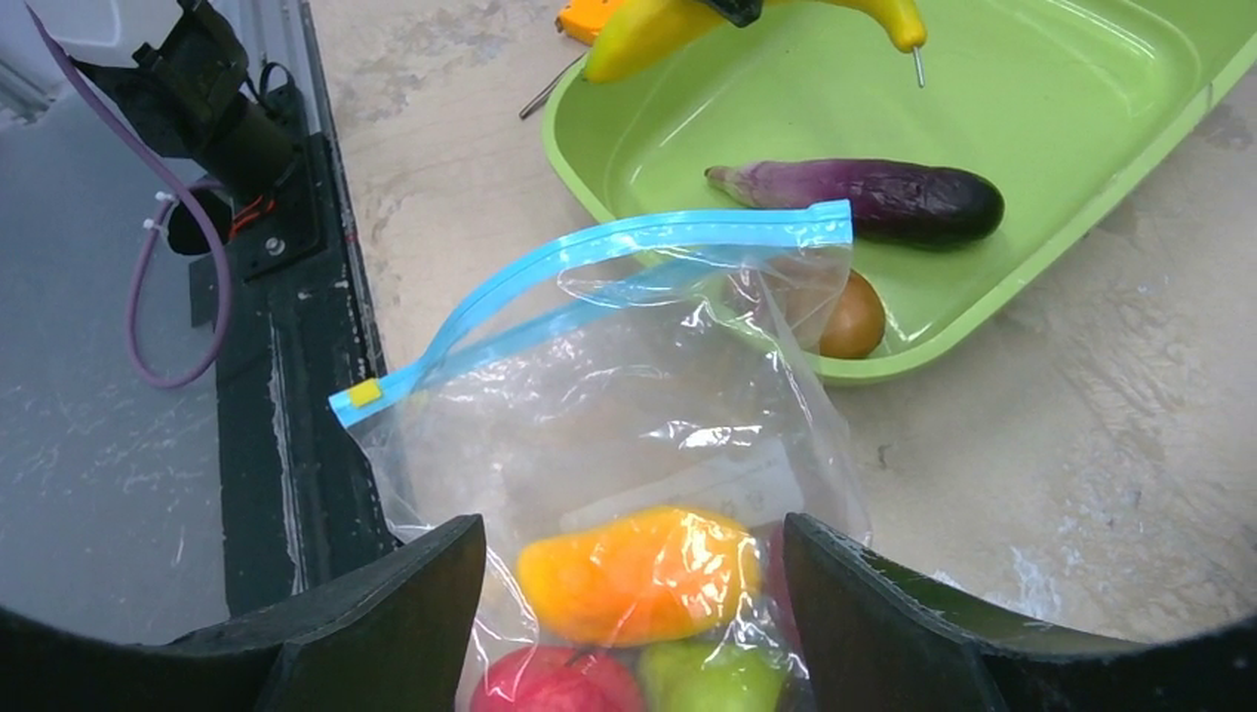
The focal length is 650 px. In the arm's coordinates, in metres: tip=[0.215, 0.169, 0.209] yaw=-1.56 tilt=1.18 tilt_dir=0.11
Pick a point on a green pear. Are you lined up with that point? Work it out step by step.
Green pear: at (700, 675)
Spot straight below the gripper: (712, 587)
Error right in the image ≈ -0.008 m
Error up in the image ≈ -0.035 m
Image right, in the arm's axes = (cos(yaw), sin(yaw)) = (cos(-1.56), sin(-1.56)) = (0.011, -1.000)
Image up, in the arm's axes = (-sin(yaw), cos(yaw)) = (1.000, 0.011)
Move = error right · image right + error up · image up = -0.008 · (0.011, -1.000) + (-0.035) · (1.000, 0.011) = (-0.035, 0.008) m
Target = tip + move = (0.215, 0.169) + (-0.035, 0.008) = (0.180, 0.177) m
Distance to move = √((-0.035)² + 0.008²) = 0.036 m
Lined up (within 0.02 m)? 0.036 ≥ 0.02, so no
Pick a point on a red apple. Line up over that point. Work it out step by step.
Red apple: at (547, 678)
Spot straight below the gripper: (712, 587)
Error right in the image ≈ -0.067 m
Error up in the image ≈ -0.035 m
Image right, in the arm's axes = (cos(yaw), sin(yaw)) = (cos(-1.56), sin(-1.56)) = (0.011, -1.000)
Image up, in the arm's axes = (-sin(yaw), cos(yaw)) = (1.000, 0.011)
Move = error right · image right + error up · image up = -0.067 · (0.011, -1.000) + (-0.035) · (1.000, 0.011) = (-0.036, 0.067) m
Target = tip + move = (0.215, 0.169) + (-0.036, 0.067) = (0.179, 0.236) m
Distance to move = √((-0.036)² + 0.067²) = 0.076 m
Already lined up (within 0.02 m)? 0.076 ≥ 0.02, so no
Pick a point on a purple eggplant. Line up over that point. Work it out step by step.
Purple eggplant: at (922, 206)
Spot straight below the gripper: (712, 587)
Error right in the image ≈ 0.122 m
Error up in the image ≈ 0.188 m
Image right, in the arm's axes = (cos(yaw), sin(yaw)) = (cos(-1.56), sin(-1.56)) = (0.011, -1.000)
Image up, in the arm's axes = (-sin(yaw), cos(yaw)) = (1.000, 0.011)
Move = error right · image right + error up · image up = 0.122 · (0.011, -1.000) + 0.188 · (1.000, 0.011) = (0.189, -0.120) m
Target = tip + move = (0.215, 0.169) + (0.189, -0.120) = (0.404, 0.049) m
Distance to move = √(0.189² + (-0.120)²) = 0.224 m
Already lined up (within 0.02 m)? 0.224 ≥ 0.02, so no
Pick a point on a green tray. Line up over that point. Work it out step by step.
Green tray: at (1070, 85)
Spot straight below the gripper: (712, 587)
Error right in the image ≈ 0.233 m
Error up in the image ≈ 0.287 m
Image right, in the arm's axes = (cos(yaw), sin(yaw)) = (cos(-1.56), sin(-1.56)) = (0.011, -1.000)
Image up, in the arm's axes = (-sin(yaw), cos(yaw)) = (1.000, 0.011)
Move = error right · image right + error up · image up = 0.233 · (0.011, -1.000) + 0.287 · (1.000, 0.011) = (0.290, -0.230) m
Target = tip + move = (0.215, 0.169) + (0.290, -0.230) = (0.505, -0.061) m
Distance to move = √(0.290² + (-0.230)²) = 0.370 m
Already lined up (within 0.02 m)? 0.370 ≥ 0.02, so no
